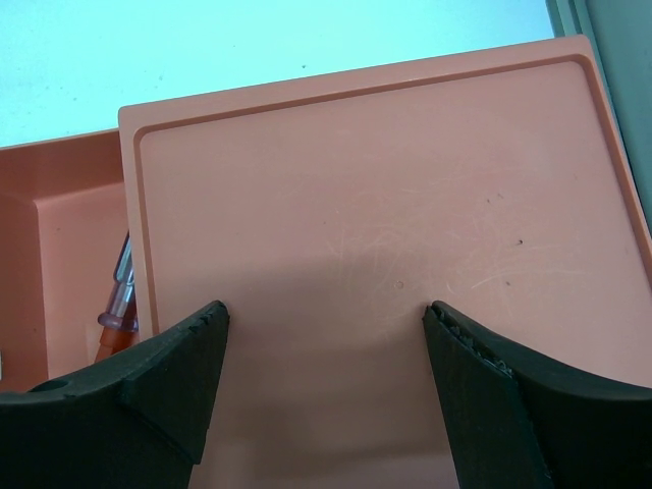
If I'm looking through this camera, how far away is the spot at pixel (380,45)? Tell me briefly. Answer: Somewhere near 32.5 cm.
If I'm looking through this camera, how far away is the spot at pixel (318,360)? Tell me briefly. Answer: Somewhere near 14.6 cm.
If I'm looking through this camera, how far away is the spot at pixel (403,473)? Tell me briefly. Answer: Somewhere near 14.0 cm.
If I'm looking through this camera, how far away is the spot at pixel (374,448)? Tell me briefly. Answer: Somewhere near 14.1 cm.
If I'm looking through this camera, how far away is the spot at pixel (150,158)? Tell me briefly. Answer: Somewhere near 16.0 cm.
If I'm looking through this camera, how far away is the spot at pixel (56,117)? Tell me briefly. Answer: Somewhere near 31.5 cm.
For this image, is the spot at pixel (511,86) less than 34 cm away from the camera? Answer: Yes.
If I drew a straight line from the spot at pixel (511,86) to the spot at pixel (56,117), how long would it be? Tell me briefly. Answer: About 33.2 cm apart.
